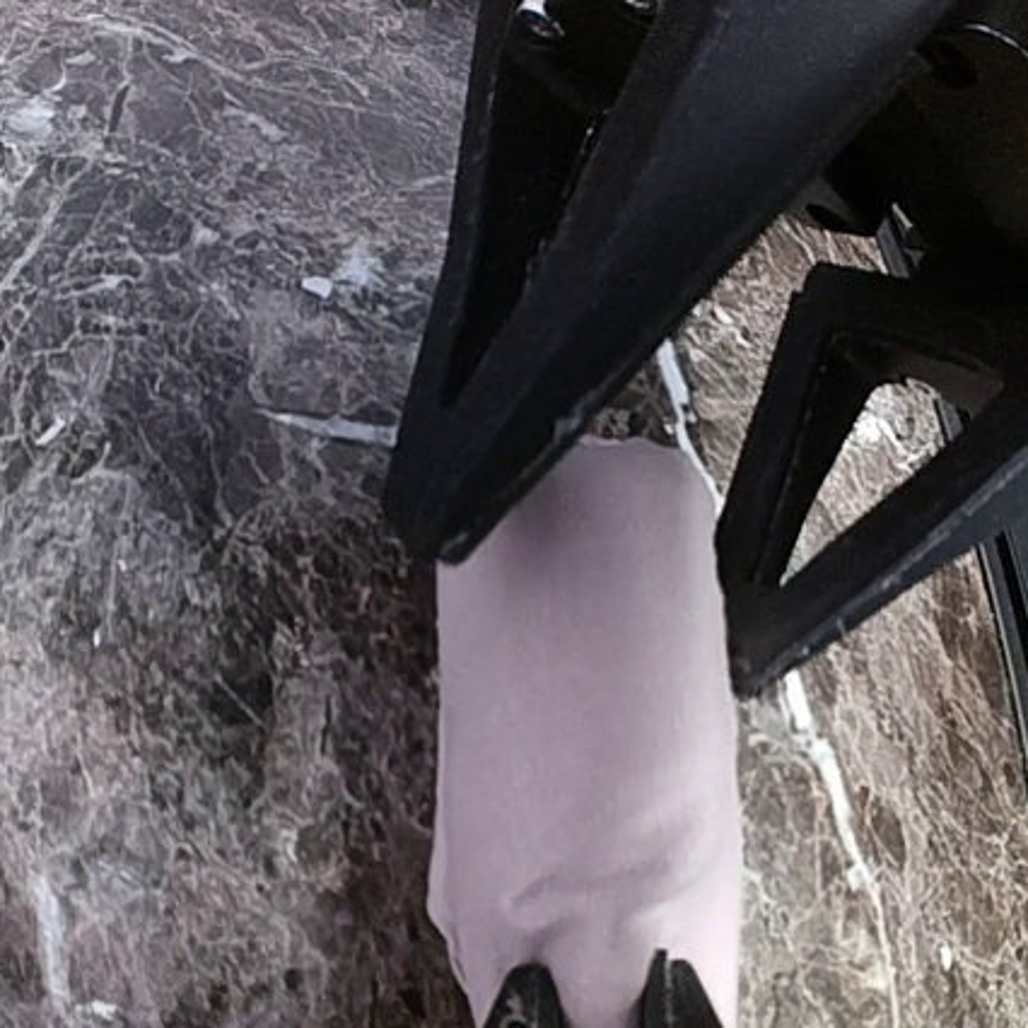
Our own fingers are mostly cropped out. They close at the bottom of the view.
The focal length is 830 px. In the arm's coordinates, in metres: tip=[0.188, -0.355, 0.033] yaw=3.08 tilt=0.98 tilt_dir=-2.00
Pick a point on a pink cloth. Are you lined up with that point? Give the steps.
Pink cloth: at (590, 819)
Spot straight below the gripper: (527, 988)
Error right in the picture ≈ -0.008 m, after correcting for the viewing angle (in raw pixels, the point is right of the landing spot)
Error up in the picture ≈ 0.022 m
Picture right, in the arm's axes = (cos(yaw), sin(yaw)) = (cos(3.08), sin(3.08)) = (-0.998, 0.062)
Picture up, in the arm's axes = (-sin(yaw), cos(yaw)) = (-0.062, -0.998)
Move = error right × picture right + error up × picture up = -0.008 × (-0.998, 0.062) + 0.022 × (-0.062, -0.998) = (0.007, -0.022) m
Goal = tip + move = (0.188, -0.355) + (0.007, -0.022) = (0.195, -0.377) m
Distance to move = √(0.007² + (-0.022)²) = 0.023 m
Lined up (within 0.02 m)? 0.023 ≥ 0.02, so no
